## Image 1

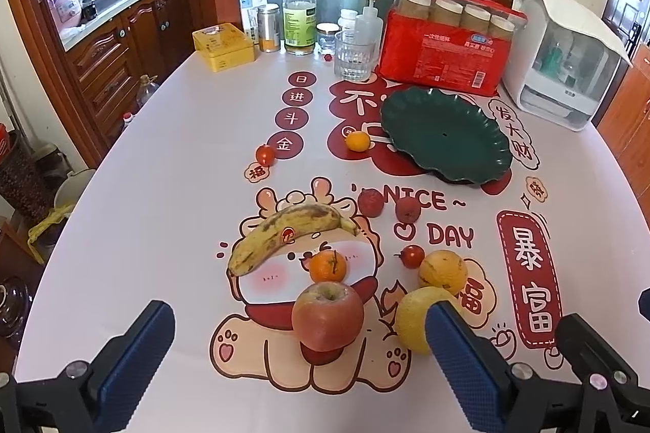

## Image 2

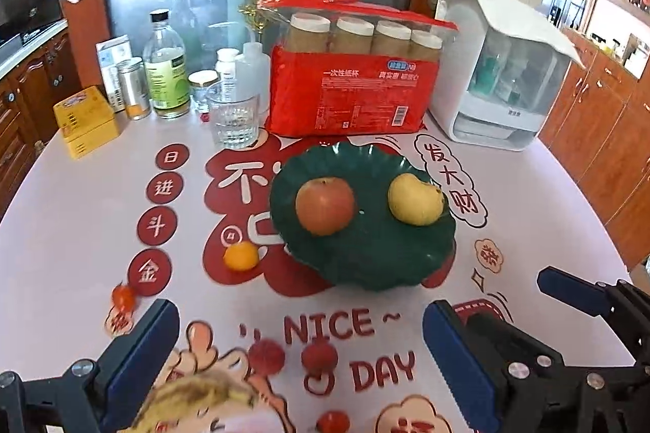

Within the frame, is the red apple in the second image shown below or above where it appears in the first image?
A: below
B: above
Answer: B
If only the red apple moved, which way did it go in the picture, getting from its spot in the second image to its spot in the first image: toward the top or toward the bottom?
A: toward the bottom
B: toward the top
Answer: A
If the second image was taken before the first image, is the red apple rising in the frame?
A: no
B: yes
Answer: A
